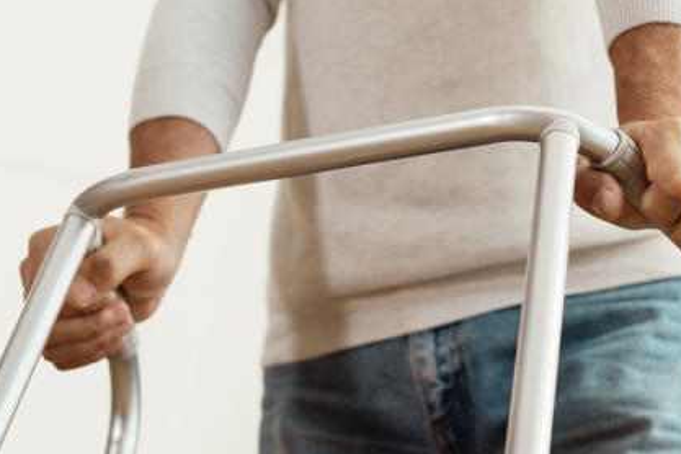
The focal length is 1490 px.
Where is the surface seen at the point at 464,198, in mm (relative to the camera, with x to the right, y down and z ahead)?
(79, -18, 945)

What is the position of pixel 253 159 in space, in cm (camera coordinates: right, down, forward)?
(-4, -3, 71)

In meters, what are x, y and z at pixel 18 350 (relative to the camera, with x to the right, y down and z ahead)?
(-0.15, 0.06, 0.71)

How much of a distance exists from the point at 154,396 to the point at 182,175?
1.81 metres

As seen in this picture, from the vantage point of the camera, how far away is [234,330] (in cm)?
258

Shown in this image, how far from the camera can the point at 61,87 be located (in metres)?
2.70

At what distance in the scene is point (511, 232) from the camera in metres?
0.92

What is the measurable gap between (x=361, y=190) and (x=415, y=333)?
12 centimetres

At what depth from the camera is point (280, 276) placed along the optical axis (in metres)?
1.05

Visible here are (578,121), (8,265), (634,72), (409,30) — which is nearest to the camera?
(578,121)

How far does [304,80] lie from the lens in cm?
107

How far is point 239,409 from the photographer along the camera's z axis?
8.32 feet

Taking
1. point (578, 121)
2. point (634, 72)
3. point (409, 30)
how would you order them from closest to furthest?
point (578, 121), point (634, 72), point (409, 30)

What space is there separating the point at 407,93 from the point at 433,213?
0.09 metres

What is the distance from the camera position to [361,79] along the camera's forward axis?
3.33ft

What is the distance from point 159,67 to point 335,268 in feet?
0.63

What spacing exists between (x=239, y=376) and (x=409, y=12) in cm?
161

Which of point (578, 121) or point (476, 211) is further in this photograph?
point (476, 211)

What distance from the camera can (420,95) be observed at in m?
0.99

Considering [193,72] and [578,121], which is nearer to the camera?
[578,121]

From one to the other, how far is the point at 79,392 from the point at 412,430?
1633 millimetres

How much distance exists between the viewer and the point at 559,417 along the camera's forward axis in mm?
882
